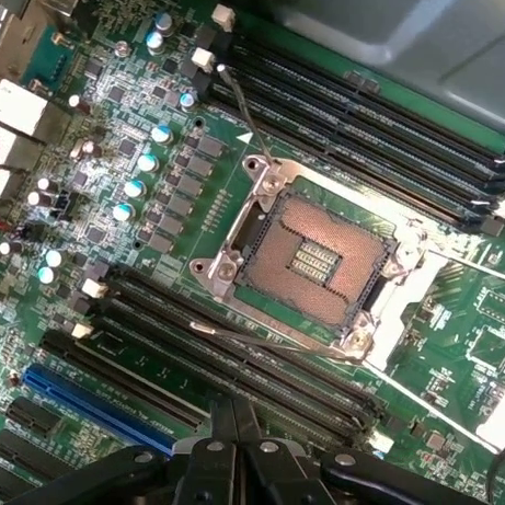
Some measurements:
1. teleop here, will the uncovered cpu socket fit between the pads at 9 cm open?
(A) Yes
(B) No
(A)
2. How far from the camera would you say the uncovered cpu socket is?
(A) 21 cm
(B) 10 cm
(A)
